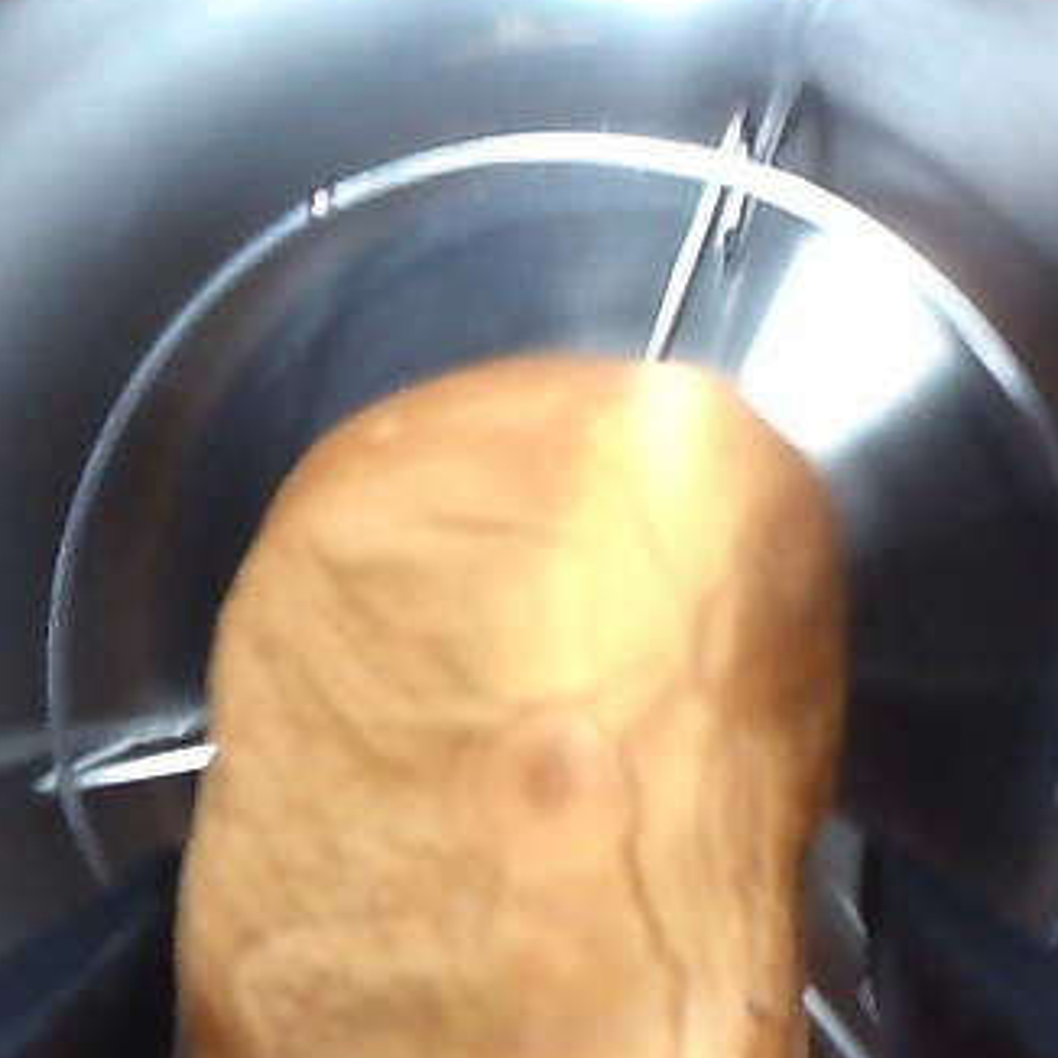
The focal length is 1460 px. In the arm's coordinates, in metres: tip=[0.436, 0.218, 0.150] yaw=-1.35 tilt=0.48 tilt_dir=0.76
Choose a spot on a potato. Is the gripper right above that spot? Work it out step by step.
Potato: pixel (527, 660)
Where the gripper would land: (530, 895)
Error right in the image ≈ 0.007 m
Error up in the image ≈ 0.021 m
Image right, in the arm's axes = (cos(yaw), sin(yaw)) = (cos(-1.35), sin(-1.35)) = (0.219, -0.976)
Image up, in the arm's axes = (-sin(yaw), cos(yaw)) = (0.976, 0.219)
Move = error right * image right + error up * image up = 0.007 * (0.219, -0.976) + 0.021 * (0.976, 0.219) = (0.022, -0.002) m
Goal = tip + move = (0.436, 0.218) + (0.022, -0.002) = (0.458, 0.216) m
Length of the move = sqrt(0.022^2 + (-0.002)^2) = 0.022 m
Lined up (within 0.02 m)? 0.022 >= 0.02, so no
